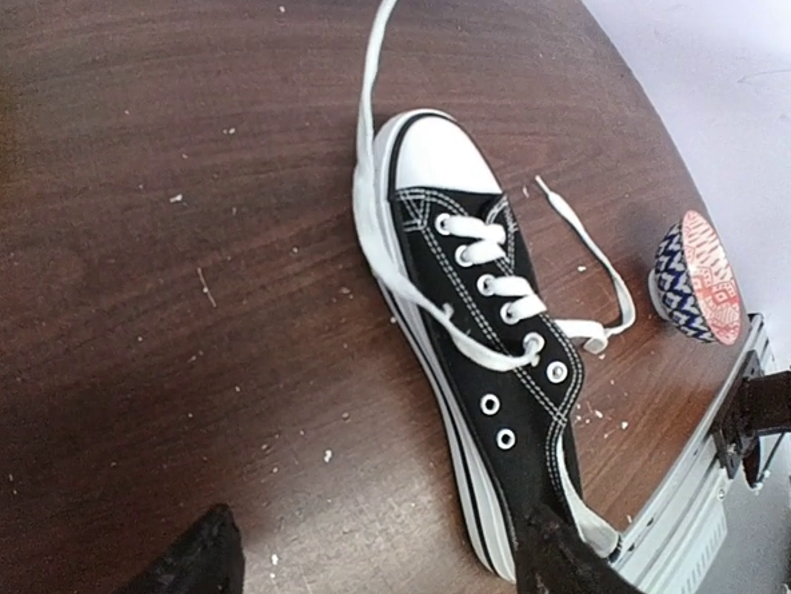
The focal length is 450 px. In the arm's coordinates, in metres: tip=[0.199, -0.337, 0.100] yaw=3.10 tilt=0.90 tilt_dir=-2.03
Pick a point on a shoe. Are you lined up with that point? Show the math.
Shoe: at (436, 226)
Going straight down, the gripper lands at: (280, 500)
Gap right in the image ≈ 0.052 m
Gap up in the image ≈ 0.118 m
Image right, in the arm's axes = (cos(yaw), sin(yaw)) = (cos(3.10), sin(3.10)) = (-0.999, 0.042)
Image up, in the arm's axes = (-sin(yaw), cos(yaw)) = (-0.042, -0.999)
Move = gap right × image right + gap up × image up = 0.052 × (-0.999, 0.042) + 0.118 × (-0.042, -0.999) = (-0.057, -0.116) m
New position = tip + move = (0.199, -0.337) + (-0.057, -0.116) = (0.142, -0.453) m
Length of the move = √((-0.057)² + (-0.116)²) = 0.129 m
Lined up (within 0.02 m)? 0.129 ≥ 0.02, so no
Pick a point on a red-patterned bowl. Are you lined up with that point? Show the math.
Red-patterned bowl: at (694, 292)
Going straight down, the gripper lands at: (280, 500)
Gap right in the image ≈ 0.273 m
Gap up in the image ≈ 0.120 m
Image right, in the arm's axes = (cos(yaw), sin(yaw)) = (cos(3.10), sin(3.10)) = (-0.999, 0.042)
Image up, in the arm's axes = (-sin(yaw), cos(yaw)) = (-0.042, -0.999)
Move = gap right × image right + gap up × image up = 0.273 × (-0.999, 0.042) + 0.120 × (-0.042, -0.999) = (-0.278, -0.108) m
New position = tip + move = (0.199, -0.337) + (-0.278, -0.108) = (-0.079, -0.445) m
Length of the move = √((-0.278)² + (-0.108)²) = 0.298 m
Lined up (within 0.02 m)? 0.298 ≥ 0.02, so no
